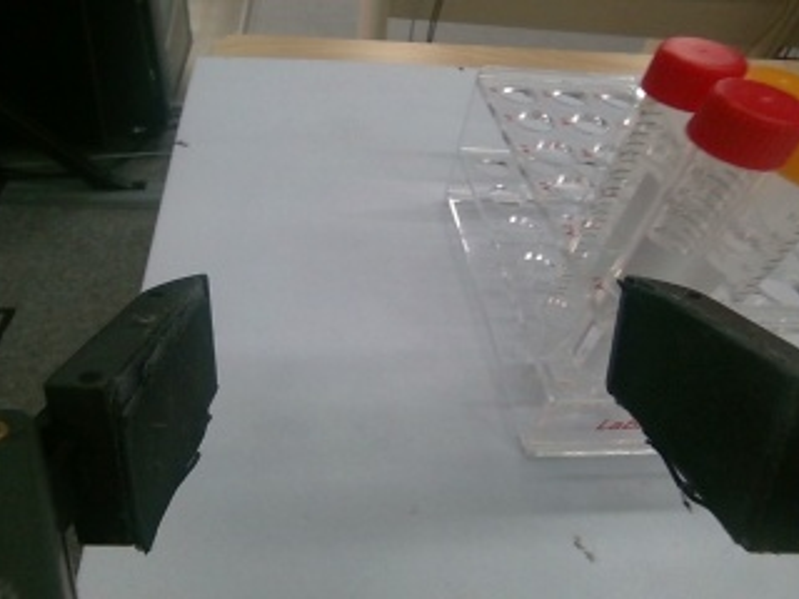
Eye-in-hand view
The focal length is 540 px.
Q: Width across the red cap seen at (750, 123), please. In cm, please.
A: ~2.2 cm
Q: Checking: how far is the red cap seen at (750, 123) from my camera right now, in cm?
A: ~11.7 cm
